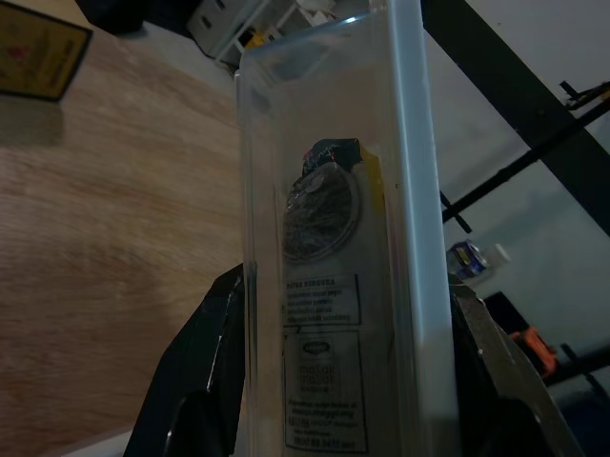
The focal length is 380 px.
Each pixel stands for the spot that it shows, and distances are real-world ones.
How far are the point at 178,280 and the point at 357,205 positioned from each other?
24.2cm

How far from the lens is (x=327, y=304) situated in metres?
0.087

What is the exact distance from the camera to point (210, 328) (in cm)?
7.6

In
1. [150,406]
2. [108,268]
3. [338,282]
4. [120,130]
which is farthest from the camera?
[120,130]

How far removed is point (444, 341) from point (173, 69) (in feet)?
1.741

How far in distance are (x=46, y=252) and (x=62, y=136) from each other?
4.60 inches

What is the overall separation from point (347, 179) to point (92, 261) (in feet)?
0.747

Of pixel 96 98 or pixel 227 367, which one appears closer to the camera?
pixel 227 367

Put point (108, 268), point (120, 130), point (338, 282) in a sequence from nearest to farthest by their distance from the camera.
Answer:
point (338, 282), point (108, 268), point (120, 130)

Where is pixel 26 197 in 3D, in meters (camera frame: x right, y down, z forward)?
(-0.187, -0.022, 0.252)

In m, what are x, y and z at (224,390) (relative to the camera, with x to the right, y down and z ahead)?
(-0.015, 0.031, 0.072)

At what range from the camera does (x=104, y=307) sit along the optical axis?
244mm

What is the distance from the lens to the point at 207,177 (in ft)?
1.342

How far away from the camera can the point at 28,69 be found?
0.285 metres

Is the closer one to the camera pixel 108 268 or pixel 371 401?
pixel 371 401

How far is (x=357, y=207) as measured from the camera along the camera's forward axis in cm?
8.9

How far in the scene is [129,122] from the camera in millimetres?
375

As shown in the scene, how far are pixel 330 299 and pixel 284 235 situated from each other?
24mm

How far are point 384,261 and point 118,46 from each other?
49.1 cm

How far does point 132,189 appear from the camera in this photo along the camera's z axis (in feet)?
1.060

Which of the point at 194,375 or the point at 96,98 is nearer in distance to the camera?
the point at 194,375

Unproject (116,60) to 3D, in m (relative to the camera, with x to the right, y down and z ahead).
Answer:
(-0.214, -0.192, 0.427)

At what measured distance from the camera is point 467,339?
7.1cm
